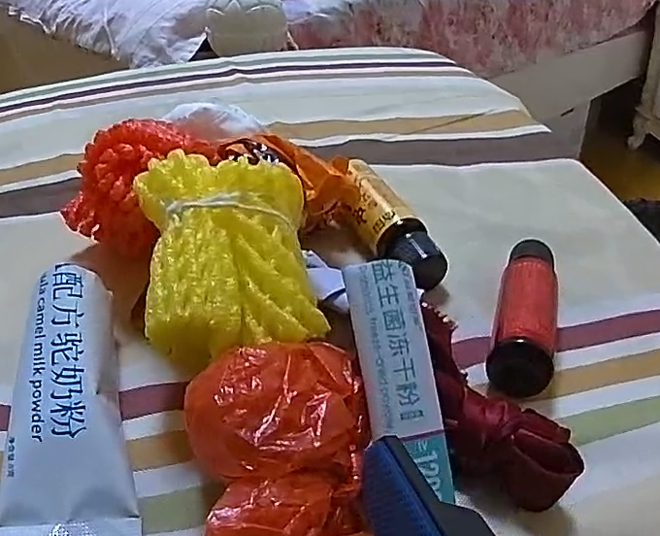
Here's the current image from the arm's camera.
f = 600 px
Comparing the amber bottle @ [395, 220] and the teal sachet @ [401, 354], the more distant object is the amber bottle.
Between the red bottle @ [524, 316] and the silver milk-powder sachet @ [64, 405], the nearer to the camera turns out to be the silver milk-powder sachet.
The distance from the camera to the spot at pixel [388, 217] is 23.5 cm.
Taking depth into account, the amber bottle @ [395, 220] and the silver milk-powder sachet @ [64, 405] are 14.1 cm apart.
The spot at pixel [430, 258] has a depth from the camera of 22.3 cm.
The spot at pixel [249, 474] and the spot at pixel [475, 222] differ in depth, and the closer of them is the spot at pixel [249, 474].
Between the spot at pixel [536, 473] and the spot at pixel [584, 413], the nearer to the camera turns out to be the spot at pixel [536, 473].
